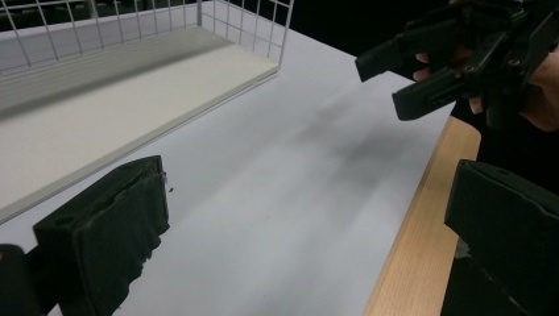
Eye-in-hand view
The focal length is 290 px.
**Compute the depth of the spot at pixel x=30, y=136 in camera coordinates. A rough figure will do. Spell it out.**
Twenty-two centimetres

**Compute the depth of the spot at pixel x=272, y=183 in camera coordinates. A rough figure will do. Spell it out.**
Twenty-five centimetres

**Compute the depth of the spot at pixel x=491, y=19 in camera coordinates. A rough figure will do. Spell it out.**
Twenty centimetres

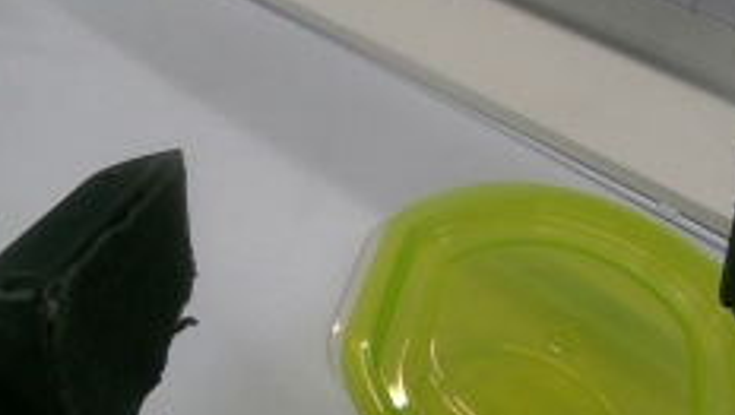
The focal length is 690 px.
**Compute the depth of the spot at pixel x=321, y=229 in camera coordinates. A rough figure will do. Spell it out.**
Twenty-seven centimetres

**Compute the depth of the spot at pixel x=226, y=68 in camera coordinates. A rough figure will do. Spell it out.**
Thirty-three centimetres

**Compute the depth of the spot at pixel x=381, y=140 in camera coordinates. A rough figure will do. Spell it out.**
Thirty centimetres

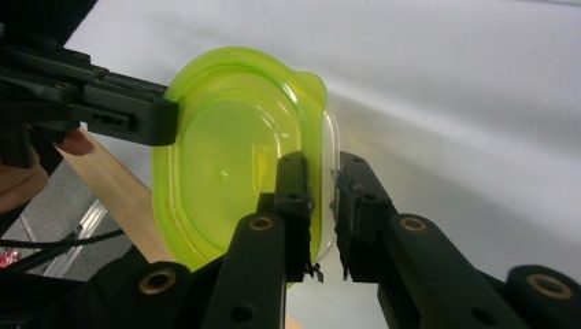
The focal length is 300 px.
**Compute the depth of the spot at pixel x=473, y=36 in camera coordinates. A rough figure will do. Spell it out.**
Seventeen centimetres

**Compute the depth of the spot at pixel x=369, y=272 in camera coordinates. A rough figure will do. Spell it out.**
Eight centimetres

**Compute the depth of the spot at pixel x=351, y=135 in camera coordinates. A rough figure will do. Spell it out.**
Eighteen centimetres

